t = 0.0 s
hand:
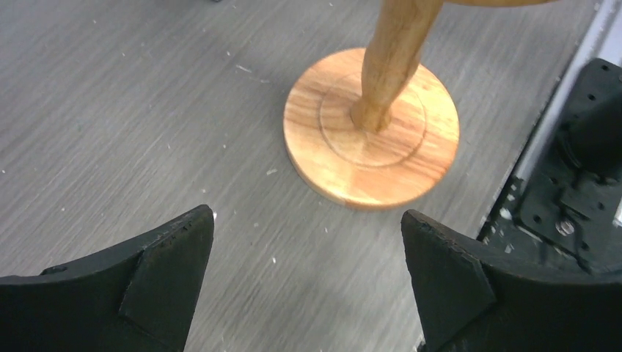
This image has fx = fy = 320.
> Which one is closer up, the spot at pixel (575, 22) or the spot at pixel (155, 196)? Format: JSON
{"result": "spot at pixel (155, 196)"}
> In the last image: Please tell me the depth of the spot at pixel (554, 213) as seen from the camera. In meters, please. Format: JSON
{"result_m": 0.265}
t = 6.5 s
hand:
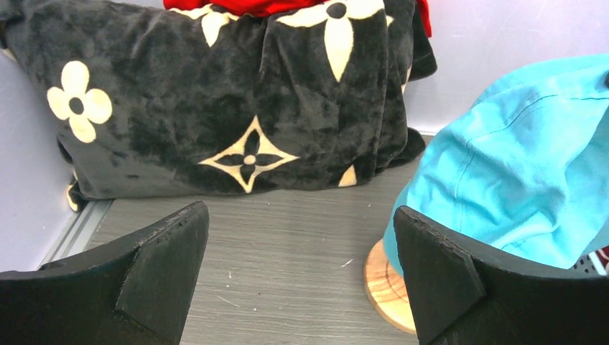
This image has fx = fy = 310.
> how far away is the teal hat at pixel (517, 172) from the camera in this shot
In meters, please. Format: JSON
{"result_m": 0.200}
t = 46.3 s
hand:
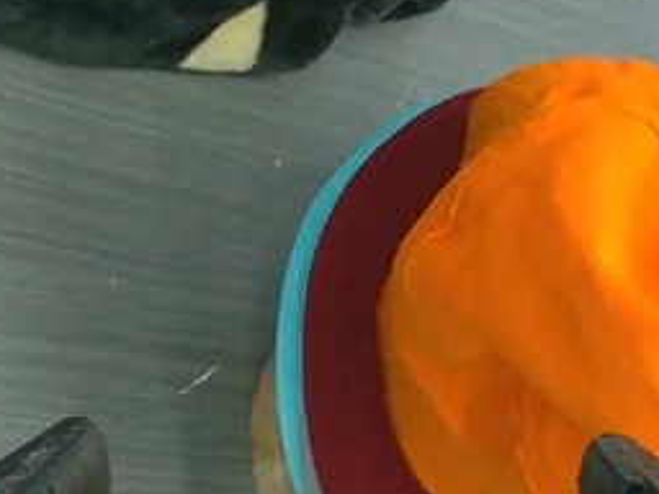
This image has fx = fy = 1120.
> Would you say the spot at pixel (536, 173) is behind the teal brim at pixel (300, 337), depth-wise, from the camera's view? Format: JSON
{"result": false}
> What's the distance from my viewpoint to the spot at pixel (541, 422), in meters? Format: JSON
{"result_m": 0.273}
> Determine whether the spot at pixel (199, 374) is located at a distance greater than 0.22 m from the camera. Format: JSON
{"result": true}
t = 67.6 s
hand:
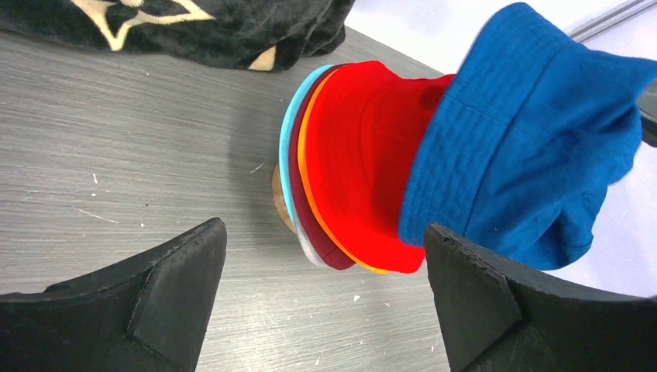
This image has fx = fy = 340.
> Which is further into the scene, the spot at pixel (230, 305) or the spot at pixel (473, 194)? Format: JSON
{"result": "spot at pixel (230, 305)"}
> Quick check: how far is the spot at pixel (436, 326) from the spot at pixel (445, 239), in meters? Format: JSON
{"result_m": 0.541}
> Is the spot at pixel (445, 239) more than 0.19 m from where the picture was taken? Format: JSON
{"result": false}
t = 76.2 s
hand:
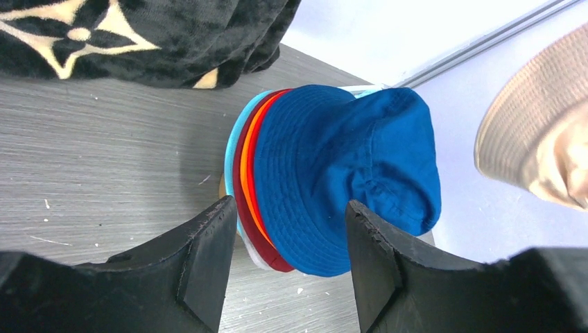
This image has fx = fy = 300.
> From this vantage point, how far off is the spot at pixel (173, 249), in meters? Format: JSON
{"result_m": 0.081}
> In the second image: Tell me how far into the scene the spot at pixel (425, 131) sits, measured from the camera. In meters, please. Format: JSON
{"result_m": 0.713}
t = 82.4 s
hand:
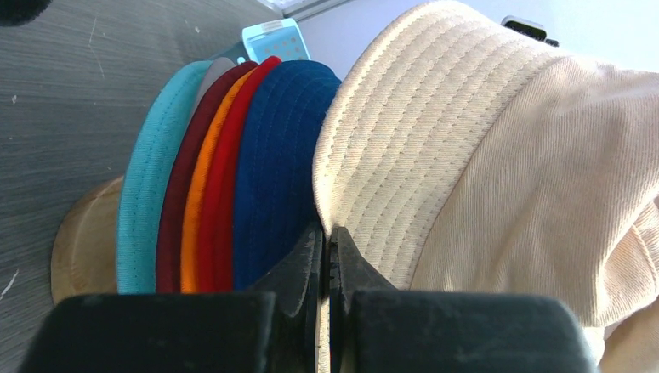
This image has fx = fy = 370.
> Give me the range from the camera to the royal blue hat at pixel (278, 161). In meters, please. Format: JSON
{"result_m": 0.163}
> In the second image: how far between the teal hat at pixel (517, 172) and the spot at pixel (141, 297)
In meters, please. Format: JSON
{"result_m": 0.220}
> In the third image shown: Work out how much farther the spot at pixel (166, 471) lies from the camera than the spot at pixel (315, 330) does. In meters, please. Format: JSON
{"result_m": 0.083}
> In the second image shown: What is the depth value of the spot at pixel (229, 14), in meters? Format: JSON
{"result_m": 0.461}
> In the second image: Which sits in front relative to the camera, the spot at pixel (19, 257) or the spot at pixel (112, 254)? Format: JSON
{"result": "spot at pixel (112, 254)"}
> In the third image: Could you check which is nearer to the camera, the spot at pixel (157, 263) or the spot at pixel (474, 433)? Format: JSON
{"result": "spot at pixel (474, 433)"}
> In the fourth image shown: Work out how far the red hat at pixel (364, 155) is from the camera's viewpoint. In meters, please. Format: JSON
{"result_m": 0.307}
